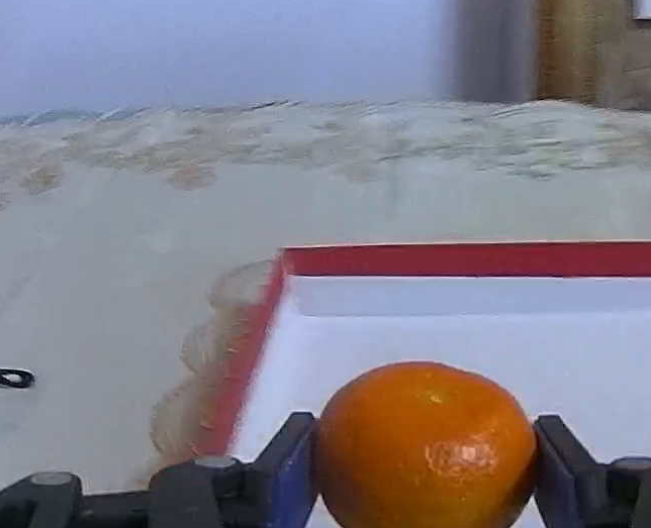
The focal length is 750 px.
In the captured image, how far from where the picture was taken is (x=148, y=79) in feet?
3.05

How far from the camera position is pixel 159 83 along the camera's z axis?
93.1cm

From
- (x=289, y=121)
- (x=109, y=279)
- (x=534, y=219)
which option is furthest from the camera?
(x=289, y=121)

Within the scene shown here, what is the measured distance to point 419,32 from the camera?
3.019 ft

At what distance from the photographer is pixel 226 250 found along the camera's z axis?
0.43 metres

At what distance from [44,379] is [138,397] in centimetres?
5.1

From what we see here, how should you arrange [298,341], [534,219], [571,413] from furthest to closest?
1. [534,219]
2. [298,341]
3. [571,413]

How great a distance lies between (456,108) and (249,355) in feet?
1.44

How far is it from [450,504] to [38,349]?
276mm

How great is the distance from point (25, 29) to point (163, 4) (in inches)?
7.42

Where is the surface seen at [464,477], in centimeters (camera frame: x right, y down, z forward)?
(2.2, 3.6, 12.0)

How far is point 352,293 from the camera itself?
1.121ft

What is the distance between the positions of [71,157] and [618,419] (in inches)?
18.53

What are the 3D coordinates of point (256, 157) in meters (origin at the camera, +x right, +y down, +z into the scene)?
(-0.052, -0.078, 0.557)

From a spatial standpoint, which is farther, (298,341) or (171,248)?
(171,248)

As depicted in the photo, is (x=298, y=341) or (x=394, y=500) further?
(x=298, y=341)

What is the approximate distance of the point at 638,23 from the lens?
0.83 m

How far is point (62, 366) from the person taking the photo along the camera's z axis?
33.0cm

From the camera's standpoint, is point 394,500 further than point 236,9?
No

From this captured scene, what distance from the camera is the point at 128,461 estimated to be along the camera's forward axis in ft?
0.89

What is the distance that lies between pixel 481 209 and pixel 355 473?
1.131ft

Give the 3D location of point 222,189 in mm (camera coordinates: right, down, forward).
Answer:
(-70, -50, 508)

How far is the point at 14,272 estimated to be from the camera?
1.370 ft
